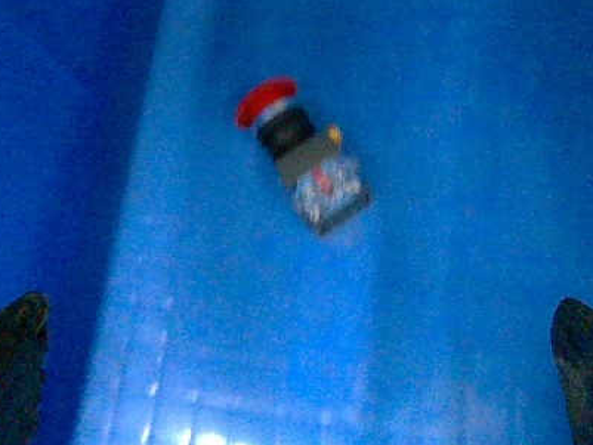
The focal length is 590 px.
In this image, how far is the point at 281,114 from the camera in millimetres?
298

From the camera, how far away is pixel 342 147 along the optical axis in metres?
0.312

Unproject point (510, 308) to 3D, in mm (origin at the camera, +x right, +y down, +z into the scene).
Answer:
(97, 39, 279)

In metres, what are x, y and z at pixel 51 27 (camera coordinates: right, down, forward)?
(-0.127, -0.101, 0.289)

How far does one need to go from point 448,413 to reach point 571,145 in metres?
0.142

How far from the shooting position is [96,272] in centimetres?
31.8

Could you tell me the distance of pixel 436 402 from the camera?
0.893 ft

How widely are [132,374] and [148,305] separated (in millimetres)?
36

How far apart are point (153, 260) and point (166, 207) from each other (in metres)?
0.030

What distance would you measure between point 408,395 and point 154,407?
4.83 inches

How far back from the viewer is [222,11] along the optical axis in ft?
1.173

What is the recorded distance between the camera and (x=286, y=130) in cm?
29.5

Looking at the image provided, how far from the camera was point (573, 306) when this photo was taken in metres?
0.100

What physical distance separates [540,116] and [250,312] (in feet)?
0.581

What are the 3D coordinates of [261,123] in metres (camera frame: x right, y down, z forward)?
(-0.019, -0.051, 0.302)

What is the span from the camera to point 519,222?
28.9 centimetres

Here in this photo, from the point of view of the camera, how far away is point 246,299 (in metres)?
0.301

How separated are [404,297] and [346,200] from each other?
0.054 metres
